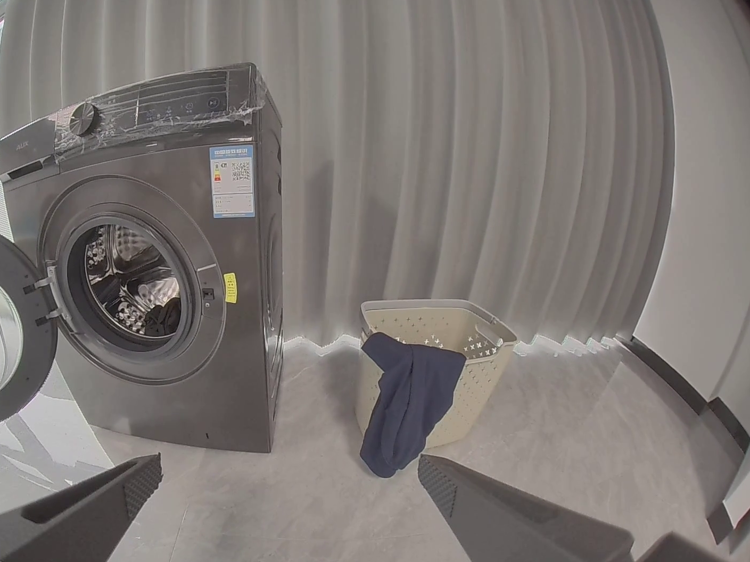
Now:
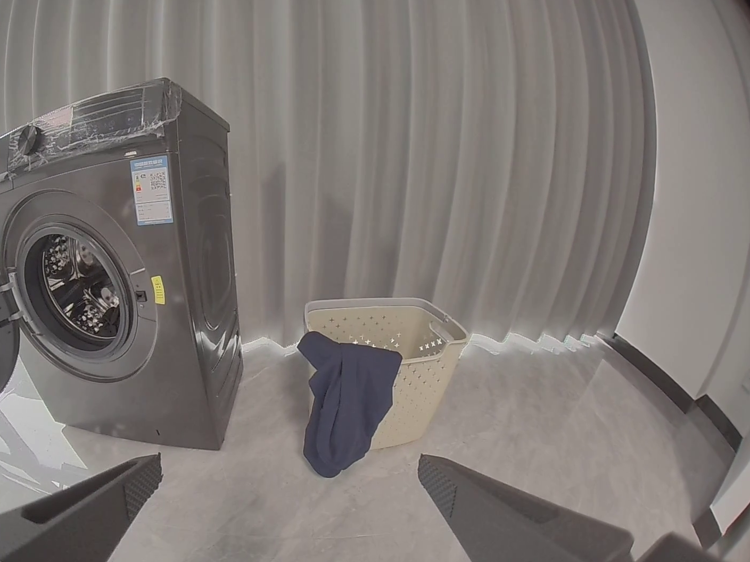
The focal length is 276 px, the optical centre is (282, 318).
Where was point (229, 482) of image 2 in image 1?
[283, 485]
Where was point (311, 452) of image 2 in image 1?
[371, 452]
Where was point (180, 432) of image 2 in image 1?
[231, 435]
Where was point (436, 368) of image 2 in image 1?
[489, 369]
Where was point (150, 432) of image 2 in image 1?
[198, 435]
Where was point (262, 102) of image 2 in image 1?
[308, 99]
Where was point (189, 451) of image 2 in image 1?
[238, 454]
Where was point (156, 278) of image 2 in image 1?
[229, 275]
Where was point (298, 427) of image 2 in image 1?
[347, 428]
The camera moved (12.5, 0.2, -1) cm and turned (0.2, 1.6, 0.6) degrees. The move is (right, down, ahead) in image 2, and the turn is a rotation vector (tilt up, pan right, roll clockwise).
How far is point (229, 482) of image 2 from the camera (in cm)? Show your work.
Same point in image 1: (283, 485)
Lens distortion: too large to triangulate
Estimated depth: about 63.2 cm
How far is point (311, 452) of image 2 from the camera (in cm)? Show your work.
Same point in image 1: (371, 452)
Lens distortion: too large to triangulate
Estimated depth: about 60.0 cm
